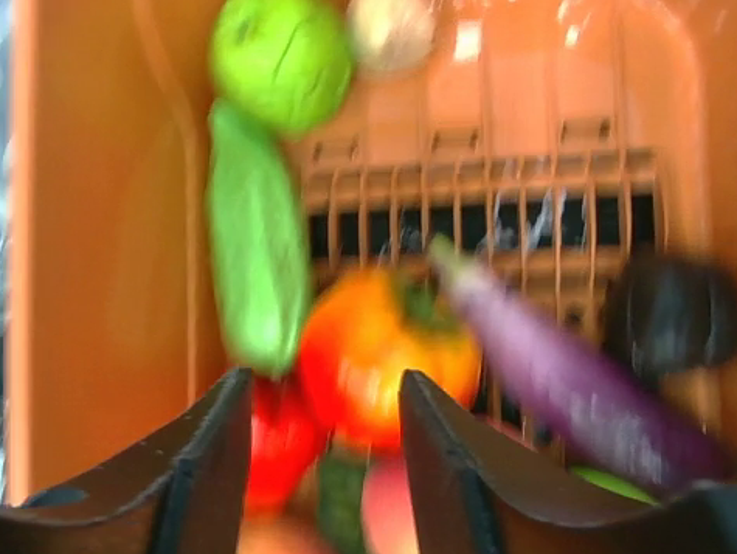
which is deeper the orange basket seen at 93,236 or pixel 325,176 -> Pixel 325,176
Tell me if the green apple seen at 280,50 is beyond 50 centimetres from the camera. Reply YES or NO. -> NO
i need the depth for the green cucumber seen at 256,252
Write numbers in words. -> Twenty-eight centimetres
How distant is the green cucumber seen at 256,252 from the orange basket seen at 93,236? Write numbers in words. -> Eight centimetres
